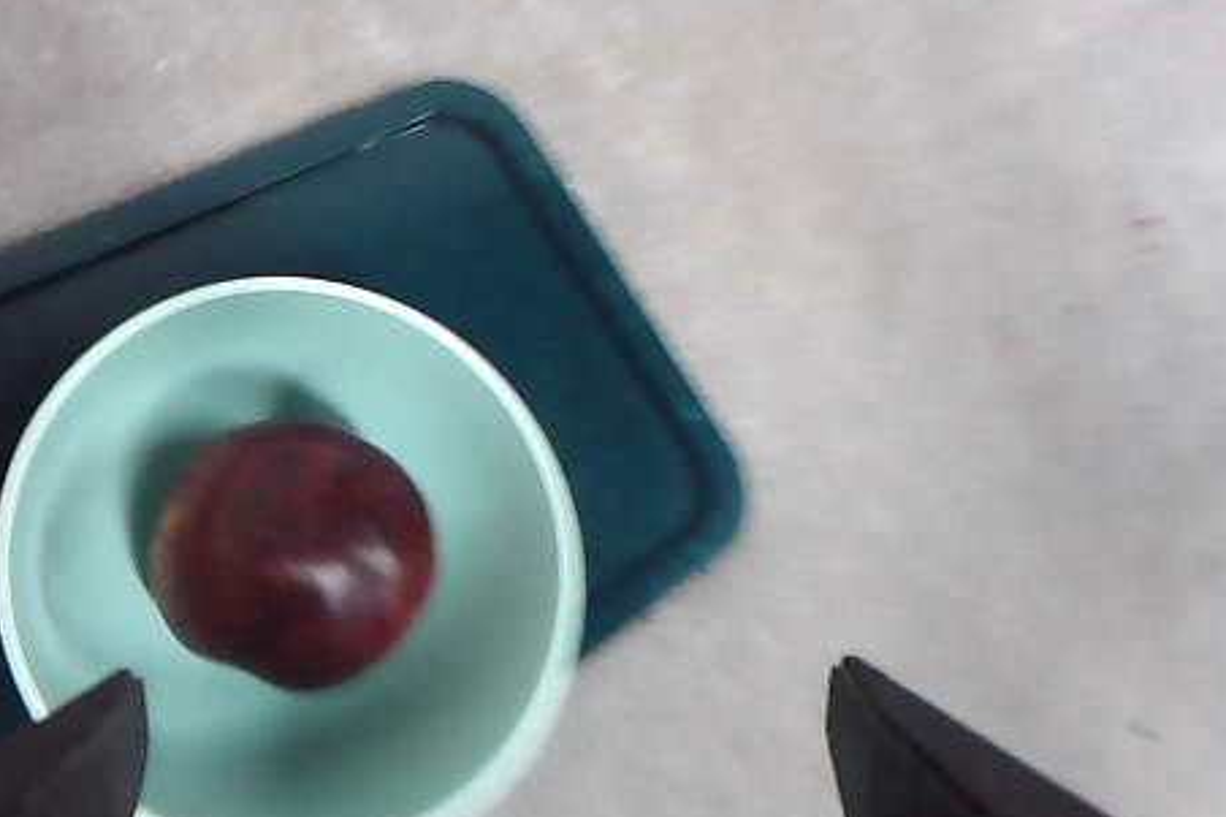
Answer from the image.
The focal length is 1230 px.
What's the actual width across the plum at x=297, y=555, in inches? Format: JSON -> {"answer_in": 2.4}
